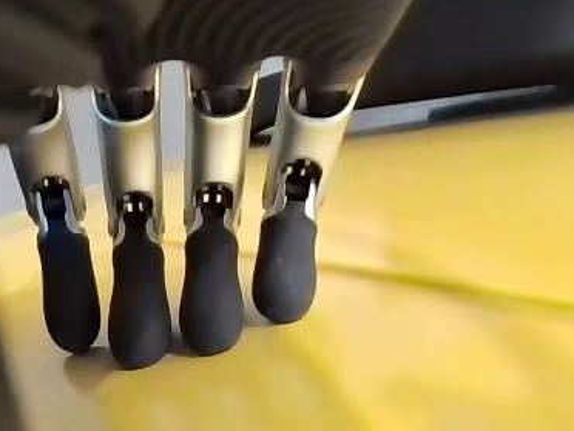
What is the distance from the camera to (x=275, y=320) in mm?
141

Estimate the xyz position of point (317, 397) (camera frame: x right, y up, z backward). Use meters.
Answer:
(0.007, -0.044, -0.116)

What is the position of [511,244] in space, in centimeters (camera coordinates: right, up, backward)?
(7.3, -1.1, -18.1)

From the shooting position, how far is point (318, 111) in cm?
10.4

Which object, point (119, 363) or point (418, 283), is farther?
point (418, 283)

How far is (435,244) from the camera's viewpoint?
0.187 meters

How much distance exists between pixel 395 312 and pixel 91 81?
11.2cm

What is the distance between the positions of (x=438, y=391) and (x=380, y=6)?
0.265ft

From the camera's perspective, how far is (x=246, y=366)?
126mm

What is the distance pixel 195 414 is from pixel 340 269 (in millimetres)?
82

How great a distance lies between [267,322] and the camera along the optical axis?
143mm

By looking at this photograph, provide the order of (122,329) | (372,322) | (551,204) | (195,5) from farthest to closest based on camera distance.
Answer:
(551,204) → (372,322) → (122,329) → (195,5)

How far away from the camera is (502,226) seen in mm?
196

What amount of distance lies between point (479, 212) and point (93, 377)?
0.520 ft

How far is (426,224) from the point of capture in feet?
0.675

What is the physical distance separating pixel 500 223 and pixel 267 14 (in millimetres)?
148

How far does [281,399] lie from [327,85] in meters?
0.070

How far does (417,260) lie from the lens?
0.177m

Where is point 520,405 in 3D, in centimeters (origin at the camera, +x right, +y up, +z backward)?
(4.8, -4.0, -10.8)

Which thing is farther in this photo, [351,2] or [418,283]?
[418,283]

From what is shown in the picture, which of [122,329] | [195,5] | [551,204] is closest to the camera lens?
[195,5]

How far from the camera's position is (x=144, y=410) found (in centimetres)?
10.9
